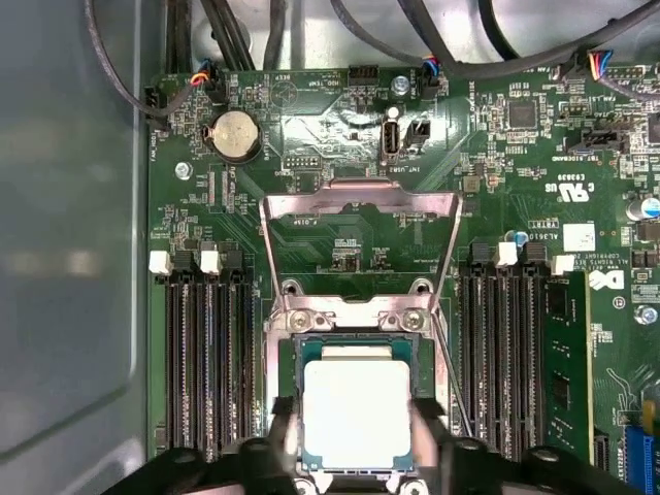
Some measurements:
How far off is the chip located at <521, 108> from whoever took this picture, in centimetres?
17.3 cm
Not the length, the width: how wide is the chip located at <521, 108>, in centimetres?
1.1 cm
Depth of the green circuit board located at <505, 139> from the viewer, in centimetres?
17.3 cm
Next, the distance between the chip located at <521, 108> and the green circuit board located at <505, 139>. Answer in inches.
0.6 in
